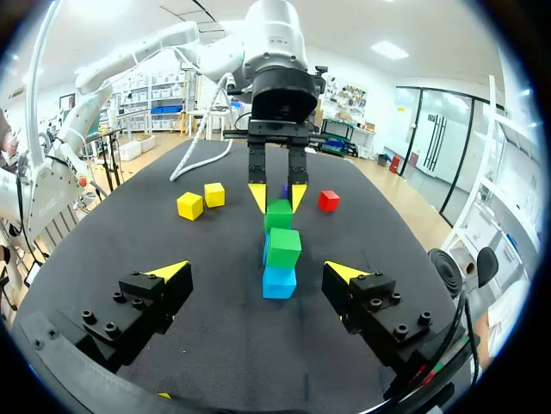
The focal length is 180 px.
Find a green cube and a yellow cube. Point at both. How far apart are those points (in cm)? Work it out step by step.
Green cube: at (284, 241), depth: about 17.4 cm
Yellow cube: at (190, 203), depth: about 25.8 cm
Gap across the image: about 13.5 cm
Depth gap = 25.8 - 17.4 = 8.4 cm
Distance = sqrt(gap across the image^2 + depth gap^2) = sqrt(13.5^2 + 8.4^2) = 15.9 cm
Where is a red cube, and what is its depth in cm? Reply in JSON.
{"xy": [328, 202], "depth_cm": 33.2}
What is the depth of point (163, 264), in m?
0.190
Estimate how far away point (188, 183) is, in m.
0.368
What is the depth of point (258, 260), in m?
0.223
